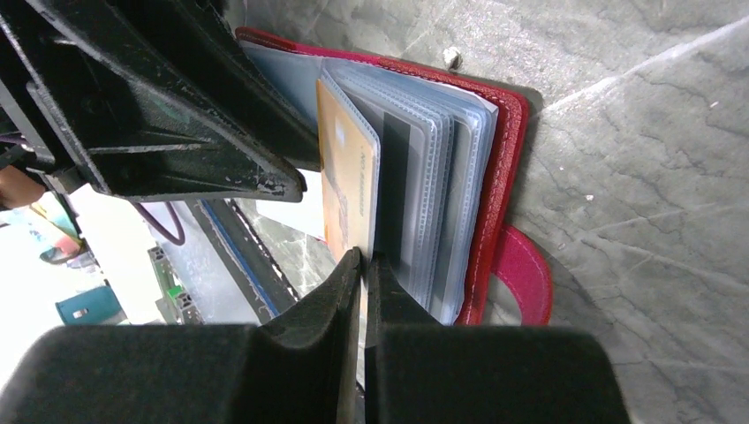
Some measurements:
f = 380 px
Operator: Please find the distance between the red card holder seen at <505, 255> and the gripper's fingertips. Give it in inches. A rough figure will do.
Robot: 2 inches.
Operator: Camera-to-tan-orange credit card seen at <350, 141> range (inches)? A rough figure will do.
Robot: 5 inches.
